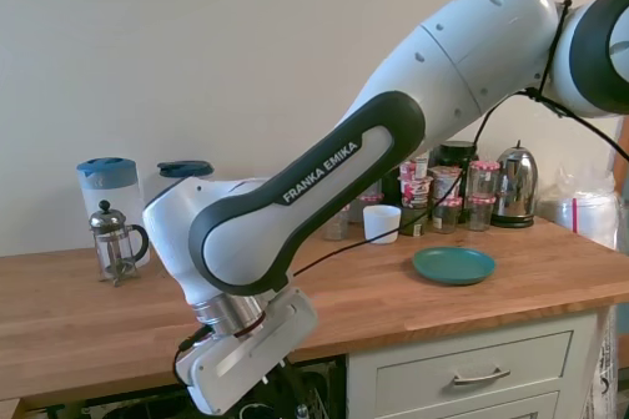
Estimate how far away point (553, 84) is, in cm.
49.4
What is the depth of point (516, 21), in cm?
43.9
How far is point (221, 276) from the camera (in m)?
0.470
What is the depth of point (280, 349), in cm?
64.8
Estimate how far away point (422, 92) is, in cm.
45.6
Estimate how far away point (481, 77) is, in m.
0.456
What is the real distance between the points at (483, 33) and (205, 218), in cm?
30.4
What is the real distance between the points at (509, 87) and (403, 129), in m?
0.121
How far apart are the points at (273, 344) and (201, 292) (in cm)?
12.3
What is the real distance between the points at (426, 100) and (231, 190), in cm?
23.3
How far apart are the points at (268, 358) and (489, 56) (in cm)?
42.1
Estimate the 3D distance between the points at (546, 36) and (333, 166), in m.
0.226
